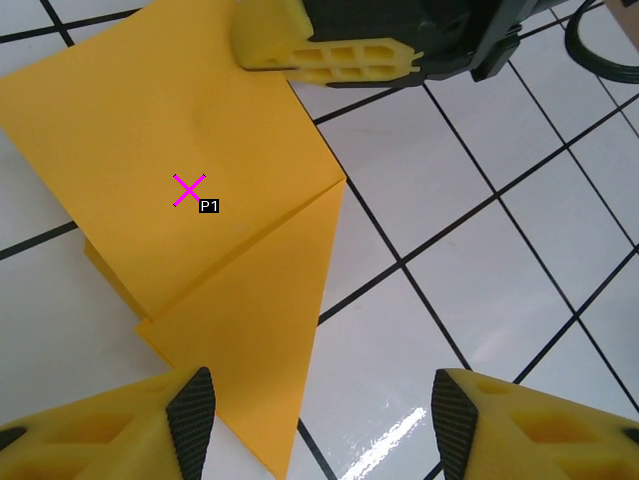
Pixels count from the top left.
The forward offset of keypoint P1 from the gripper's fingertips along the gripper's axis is 7 centimeters.
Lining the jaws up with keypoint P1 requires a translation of 5 centimeters to the left and 2 centimeters up.
